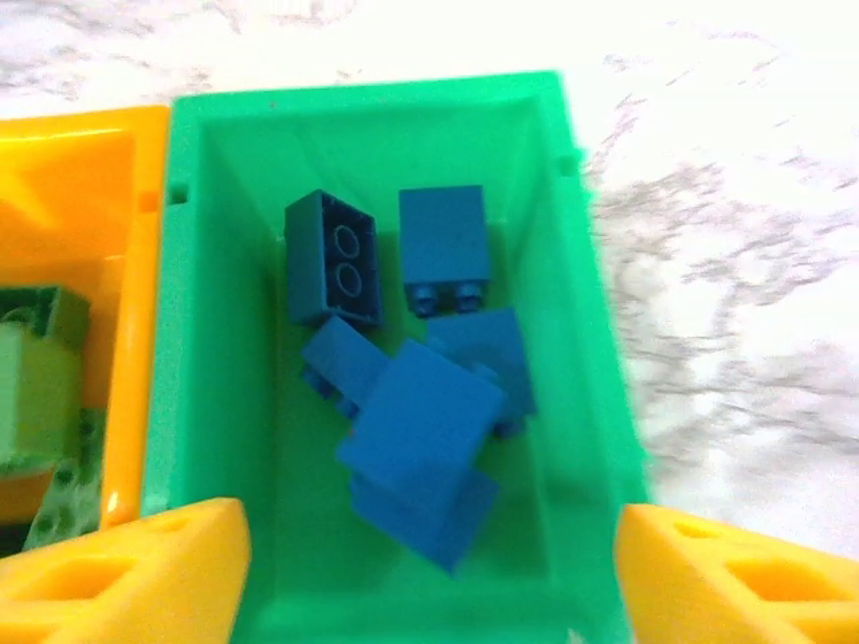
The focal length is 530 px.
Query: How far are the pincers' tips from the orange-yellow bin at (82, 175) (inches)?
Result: The gap is 6.6 in.
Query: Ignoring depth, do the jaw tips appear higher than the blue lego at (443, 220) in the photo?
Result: No.
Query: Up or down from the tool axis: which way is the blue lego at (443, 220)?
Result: You'd move up.
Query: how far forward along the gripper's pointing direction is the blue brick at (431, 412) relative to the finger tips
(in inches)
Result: 2.5 in.
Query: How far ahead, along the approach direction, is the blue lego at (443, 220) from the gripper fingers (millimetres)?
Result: Around 124 mm to go.
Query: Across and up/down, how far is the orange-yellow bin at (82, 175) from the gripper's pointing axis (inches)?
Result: Move 4.7 in left and 1.8 in up.
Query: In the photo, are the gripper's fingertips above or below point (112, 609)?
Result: The gripper's fingertips appear above point (112, 609) in the photo.
